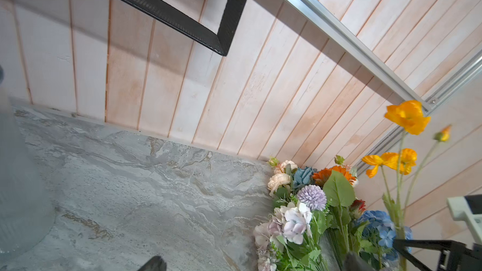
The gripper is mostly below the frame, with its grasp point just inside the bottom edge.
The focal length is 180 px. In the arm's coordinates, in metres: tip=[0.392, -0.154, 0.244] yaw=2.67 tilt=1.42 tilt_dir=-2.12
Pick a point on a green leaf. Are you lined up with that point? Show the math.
Green leaf: at (338, 190)
Where the gripper would land if lowered vertically: below the image
Error right in the image: about 0.295 m
Error up in the image: about 0.271 m
Image right, in the arm's axes = (cos(yaw), sin(yaw)) = (cos(2.67), sin(2.67)) = (-0.891, 0.454)
Image up, in the arm's axes = (-sin(yaw), cos(yaw)) = (-0.454, -0.891)
Move = error right * image right + error up * image up = 0.295 * (-0.891, 0.454) + 0.271 * (-0.454, -0.891) = (-0.386, -0.108) m
Target = tip + move = (0.392, -0.154) + (-0.386, -0.108) = (0.006, -0.262) m
Length of the move = sqrt((-0.386)^2 + (-0.108)^2) = 0.401 m
Lined up (within 0.02 m)? 0.401 >= 0.02, so no
